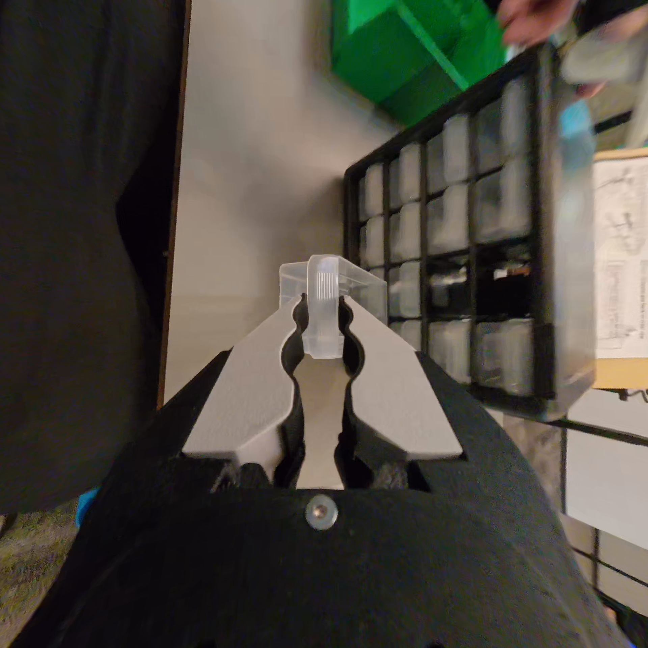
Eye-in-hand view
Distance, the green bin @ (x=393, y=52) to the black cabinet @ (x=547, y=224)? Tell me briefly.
roughly 0.279 m

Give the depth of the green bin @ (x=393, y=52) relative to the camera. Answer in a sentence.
It's about 0.308 m away.

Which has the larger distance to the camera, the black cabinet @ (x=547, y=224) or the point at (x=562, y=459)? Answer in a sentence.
That would be the point at (x=562, y=459).

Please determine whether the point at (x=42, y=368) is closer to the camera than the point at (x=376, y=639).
no

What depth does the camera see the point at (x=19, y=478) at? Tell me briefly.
Close to 0.204 m.

